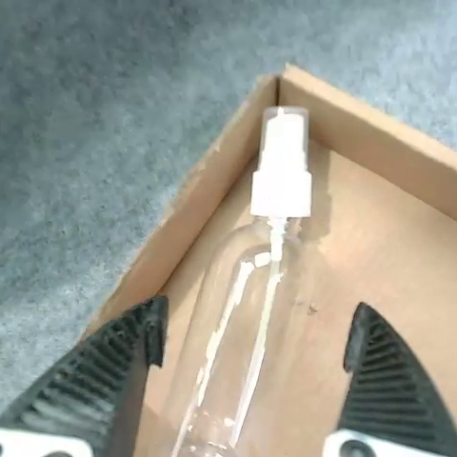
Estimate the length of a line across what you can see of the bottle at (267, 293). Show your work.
Actual size ≈ 4.4 cm
Opposite edges: (204, 274), (304, 305)
Apparent size = √((304 − 204)² + (305 − 274)²) = 105 px
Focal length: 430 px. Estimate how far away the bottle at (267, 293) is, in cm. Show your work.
Depth = focal length × actual size / apparent size = 430 × 4.4 / 105 = 18.0 cm
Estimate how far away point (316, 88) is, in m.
0.149
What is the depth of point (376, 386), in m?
0.091
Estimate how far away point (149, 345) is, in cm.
11.6
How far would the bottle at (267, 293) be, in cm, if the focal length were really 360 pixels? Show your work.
Depth = focal length × actual size / apparent size = 360 × 4.4 / 105 = 15.1 cm
